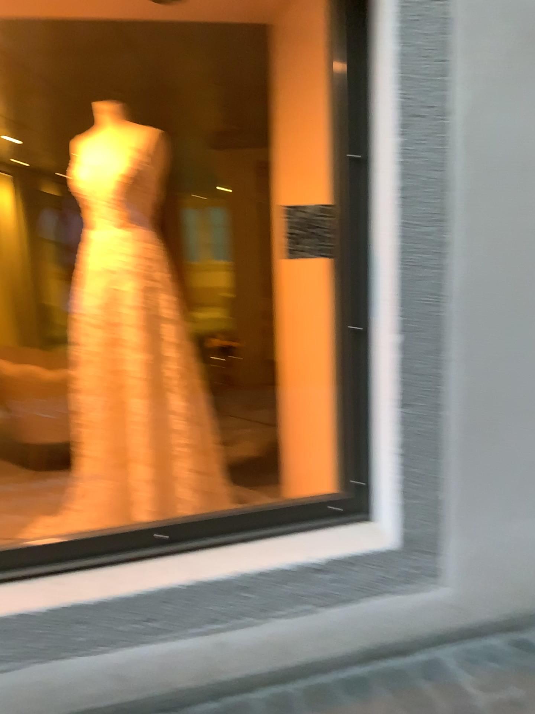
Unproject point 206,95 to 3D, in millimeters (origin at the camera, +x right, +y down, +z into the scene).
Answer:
(-439, -1854, 4344)

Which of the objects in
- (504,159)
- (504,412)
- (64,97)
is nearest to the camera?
(504,159)

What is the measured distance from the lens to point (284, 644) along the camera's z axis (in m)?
1.68

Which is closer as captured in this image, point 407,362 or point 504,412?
point 407,362

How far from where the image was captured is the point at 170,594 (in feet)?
5.14

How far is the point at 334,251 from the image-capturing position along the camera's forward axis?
1.73 m

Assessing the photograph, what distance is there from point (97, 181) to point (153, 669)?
161 cm

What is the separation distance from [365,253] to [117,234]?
100cm

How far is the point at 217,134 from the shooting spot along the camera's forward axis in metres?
4.45

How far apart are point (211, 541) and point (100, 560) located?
1.03 feet

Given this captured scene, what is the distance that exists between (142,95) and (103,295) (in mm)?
2284

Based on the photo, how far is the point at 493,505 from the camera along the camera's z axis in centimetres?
181

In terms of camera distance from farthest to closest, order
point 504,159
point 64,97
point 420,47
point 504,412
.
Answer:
point 64,97
point 504,412
point 504,159
point 420,47

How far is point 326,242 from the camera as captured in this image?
5.75 feet

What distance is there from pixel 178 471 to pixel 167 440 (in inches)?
5.6

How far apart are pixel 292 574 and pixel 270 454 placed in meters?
1.92

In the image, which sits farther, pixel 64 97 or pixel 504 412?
pixel 64 97

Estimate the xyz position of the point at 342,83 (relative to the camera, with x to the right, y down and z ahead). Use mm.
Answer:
(208, -724, 1625)

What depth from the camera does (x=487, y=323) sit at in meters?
1.70

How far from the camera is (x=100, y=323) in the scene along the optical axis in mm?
2215

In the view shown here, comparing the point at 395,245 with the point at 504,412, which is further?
the point at 504,412

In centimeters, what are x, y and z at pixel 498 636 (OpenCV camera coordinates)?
(71, 88, 183)

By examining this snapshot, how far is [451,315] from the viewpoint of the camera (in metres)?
1.66
